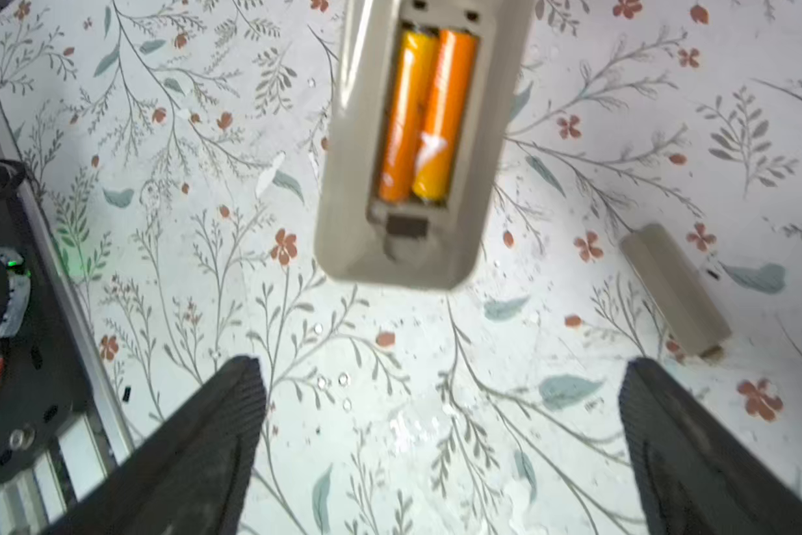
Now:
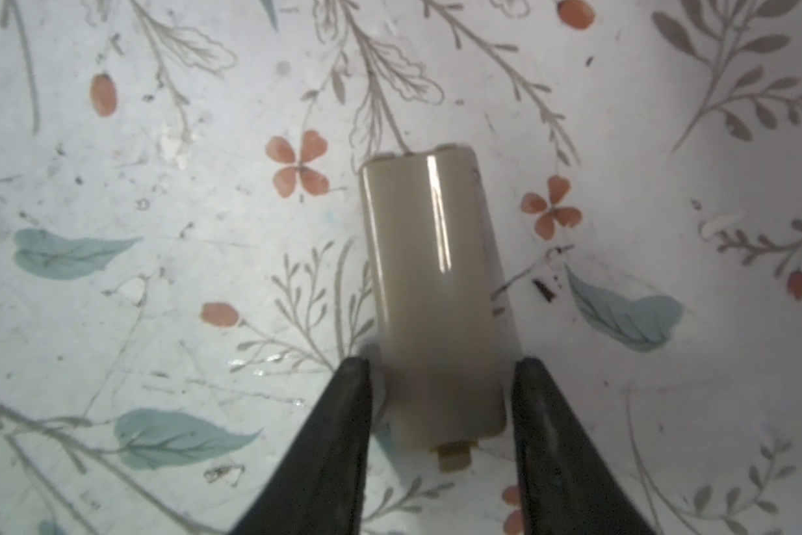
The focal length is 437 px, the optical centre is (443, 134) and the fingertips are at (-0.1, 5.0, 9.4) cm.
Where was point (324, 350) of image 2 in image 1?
[623, 327]
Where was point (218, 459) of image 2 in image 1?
[588, 398]
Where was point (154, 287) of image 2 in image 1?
[542, 314]
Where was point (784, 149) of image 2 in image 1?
[793, 184]
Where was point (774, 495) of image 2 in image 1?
out of view
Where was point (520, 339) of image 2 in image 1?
[712, 300]
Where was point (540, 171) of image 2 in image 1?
[689, 223]
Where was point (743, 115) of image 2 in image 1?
[767, 176]
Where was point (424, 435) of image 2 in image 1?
[685, 347]
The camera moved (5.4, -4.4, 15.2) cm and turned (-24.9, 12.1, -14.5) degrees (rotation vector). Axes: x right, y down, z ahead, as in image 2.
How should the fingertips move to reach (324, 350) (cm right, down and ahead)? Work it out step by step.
Match in image 1: (623, 327)
Lens distortion: small
With the camera's turn undone = (623, 327) rotated by (24.9, -12.1, 14.5) degrees = (487, 145)
Parallax in y = 145 - 350 = -205 px
Pixels from centre = 145 - 134 = 11 px
Depth = (focal length · move down - pixels from centre · move ahead) / parallax = (437 · (-4.4) - 11 · 15.2) / (-205) = (-1922.8 - 167.2) / (-205) = -2090 / (-205) = 10.2 cm
Right of the camera ≈ -2.8 cm
Down from the camera ≈ 4.7 cm
From the fingertips = (right, down, depth) - fingertips = (-2.8, 4.7, 10.2) - (-0.1, 5.0, 9.4) = (-2.7, -0.3, 0.8) cm
Would closing now pinch that exact spot? maybe
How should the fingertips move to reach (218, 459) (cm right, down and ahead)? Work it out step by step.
Match in image 1: (588, 398)
Lens distortion: small
With the camera's turn undone = (588, 398) rotated by (24.9, -12.1, 14.5) degrees = (441, 190)
Parallax in y = 190 - 459 = -269 px
Pixels from centre = 190 - 134 = 56 px
Depth = (focal length · move down - pixels from centre · move ahead) / parallax = (437 · (-4.4) - 56 · 15.2) / (-269) = (-1922.8 - 851.2) / (-269) = -2774 / (-269) = 10.3 cm
Right of the camera ≈ -5.3 cm
Down from the camera ≈ 7.2 cm
From the fingertips = (right, down, depth) - fingertips = (-5.3, 7.2, 10.3) - (-0.1, 5.0, 9.4) = (-5.2, 2.2, 0.9) cm
Would closing now pinch that exact spot? no
